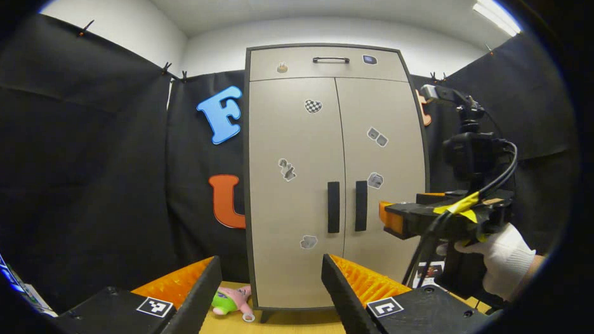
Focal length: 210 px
pixel of the beige double-door shoe cabinet	(336, 148)
how much farther the spot at (209, 137) is than the spot at (348, 207)	452 mm
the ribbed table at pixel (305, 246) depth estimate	No ribbed table in this image
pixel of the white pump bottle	Not in frame
sensor-to-spot at (188, 26) distance	1304 mm
black handle position in the image	(330, 59)
